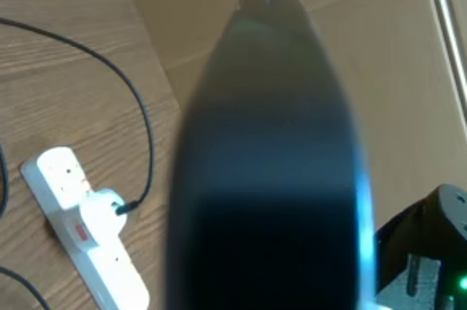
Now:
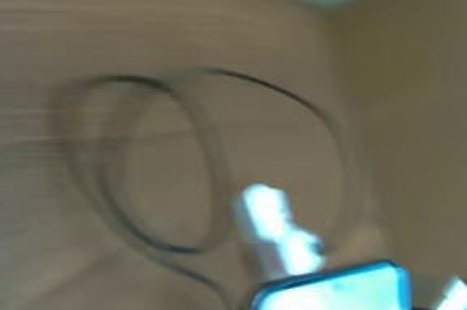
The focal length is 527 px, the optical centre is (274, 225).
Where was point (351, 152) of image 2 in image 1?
[168, 98]
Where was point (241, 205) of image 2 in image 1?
[37, 172]
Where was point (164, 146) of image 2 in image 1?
out of view
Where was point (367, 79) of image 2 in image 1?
[176, 17]
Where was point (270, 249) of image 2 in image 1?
[71, 215]
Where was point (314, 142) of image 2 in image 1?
[121, 90]
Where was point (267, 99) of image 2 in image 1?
[55, 44]
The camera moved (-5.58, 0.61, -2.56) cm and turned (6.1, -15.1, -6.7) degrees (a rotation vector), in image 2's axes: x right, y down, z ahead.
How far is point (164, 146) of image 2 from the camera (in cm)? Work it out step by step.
Match in image 1: out of view, so can't triangulate
Estimated depth ≈ 52.3 cm
